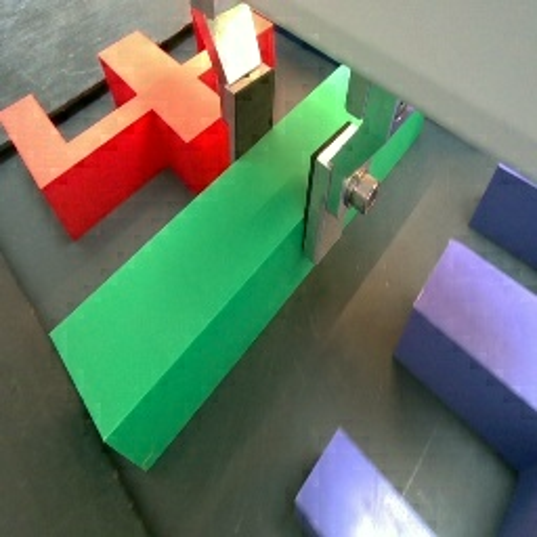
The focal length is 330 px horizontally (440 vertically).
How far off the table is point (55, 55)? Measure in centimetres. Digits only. 2.5
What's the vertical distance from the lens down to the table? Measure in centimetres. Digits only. 13.1
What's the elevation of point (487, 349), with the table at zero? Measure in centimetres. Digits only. 3.0
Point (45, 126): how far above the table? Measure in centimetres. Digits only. 2.9
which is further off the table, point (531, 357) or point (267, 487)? point (531, 357)
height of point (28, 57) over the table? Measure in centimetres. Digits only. 2.8
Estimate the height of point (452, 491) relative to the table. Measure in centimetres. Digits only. 0.0
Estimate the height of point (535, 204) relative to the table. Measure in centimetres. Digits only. 2.4
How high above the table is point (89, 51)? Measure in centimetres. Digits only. 2.0
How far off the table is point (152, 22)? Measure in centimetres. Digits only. 1.8
